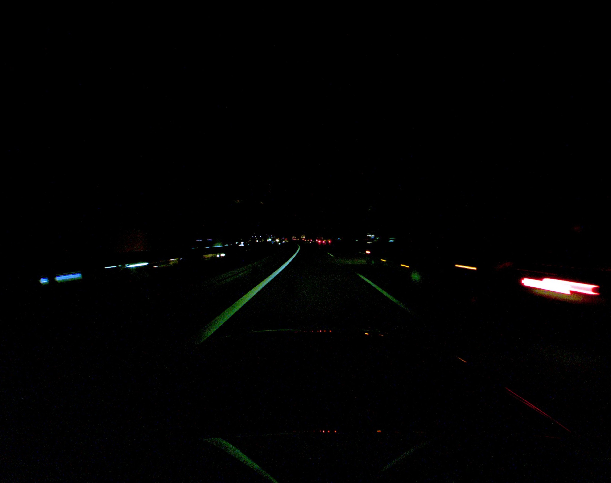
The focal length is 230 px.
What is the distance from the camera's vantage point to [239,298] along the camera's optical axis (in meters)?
6.18

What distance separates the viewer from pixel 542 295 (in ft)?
9.51

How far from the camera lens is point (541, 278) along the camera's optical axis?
2.91m

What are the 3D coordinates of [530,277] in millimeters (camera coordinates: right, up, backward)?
(2932, -492, -3037)

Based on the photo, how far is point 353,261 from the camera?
16.5 meters

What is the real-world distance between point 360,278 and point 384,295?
2.89 m

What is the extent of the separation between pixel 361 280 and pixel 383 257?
1.47m

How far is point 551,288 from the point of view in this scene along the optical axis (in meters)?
2.90

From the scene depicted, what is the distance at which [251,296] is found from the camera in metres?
6.45

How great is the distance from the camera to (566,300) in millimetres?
2924

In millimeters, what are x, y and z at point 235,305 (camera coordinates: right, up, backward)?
(-1817, -1572, -5619)

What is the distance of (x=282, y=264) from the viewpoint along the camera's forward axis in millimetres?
15140

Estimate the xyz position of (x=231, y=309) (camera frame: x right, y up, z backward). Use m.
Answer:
(-1.78, -1.56, -5.19)

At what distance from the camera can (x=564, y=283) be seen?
2685mm
